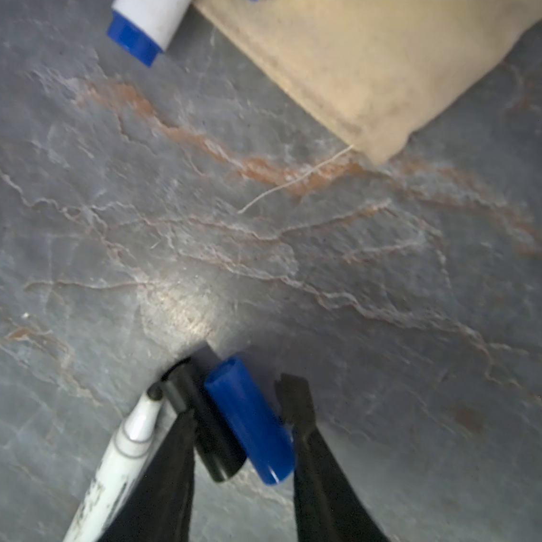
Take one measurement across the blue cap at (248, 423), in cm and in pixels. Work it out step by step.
Real span: about 1.3 cm
Edges: (233, 433), (272, 409)
Apparent span = sqrt((272 - 233)^2 + (433 - 409)^2) = 46 px
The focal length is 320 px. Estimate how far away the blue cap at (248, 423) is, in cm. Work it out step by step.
Distance from the camera = focal length * real span / apparent span = 320 * 1.3 / 46 = 9.0 cm
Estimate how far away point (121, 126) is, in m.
0.099
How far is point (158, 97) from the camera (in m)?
0.095
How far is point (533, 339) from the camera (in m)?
0.089
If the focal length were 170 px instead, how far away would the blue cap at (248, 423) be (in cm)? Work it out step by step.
Distance from the camera = focal length * real span / apparent span = 170 * 1.3 / 46 = 4.8 cm
